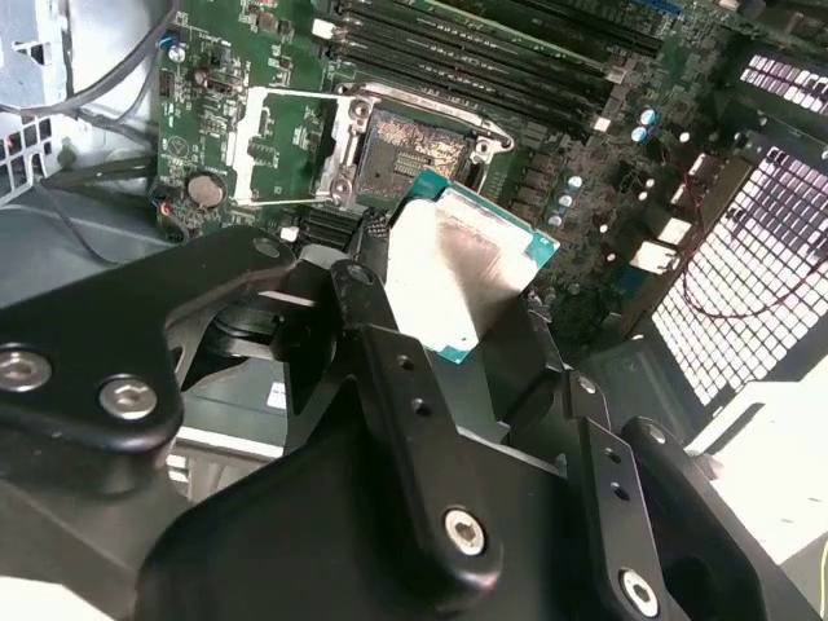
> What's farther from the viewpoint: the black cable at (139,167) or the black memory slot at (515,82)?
The black cable
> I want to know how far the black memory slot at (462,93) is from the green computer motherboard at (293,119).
3.7 inches
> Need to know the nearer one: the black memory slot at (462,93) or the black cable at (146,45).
The black cable
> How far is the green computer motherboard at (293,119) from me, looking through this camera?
11.2 inches
